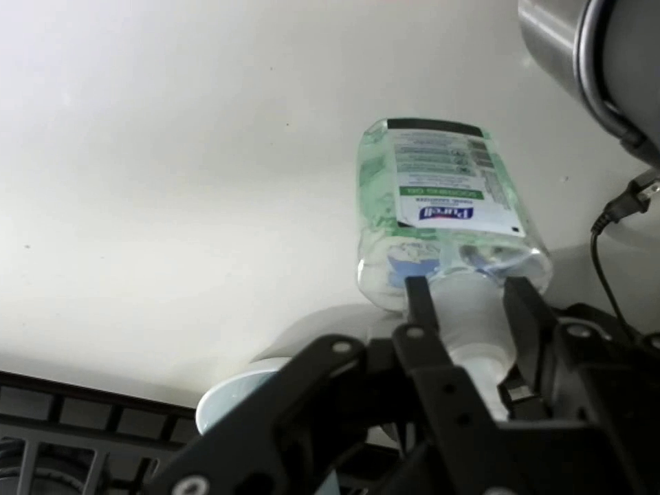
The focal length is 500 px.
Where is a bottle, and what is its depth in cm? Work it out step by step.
Location: (446, 225)
Opposite edges: (357, 269), (551, 267)
Apparent size = sqrt((551 - 357)^2 + (269 - 267)^2) = 194 px
Physical size ≈ 6.9 cm
Distance = focal length * physical size / apparent size = 500 * 6.9 / 194 = 17.8 cm
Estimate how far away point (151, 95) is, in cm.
27.6
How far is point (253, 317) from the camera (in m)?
0.390
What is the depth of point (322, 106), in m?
0.290
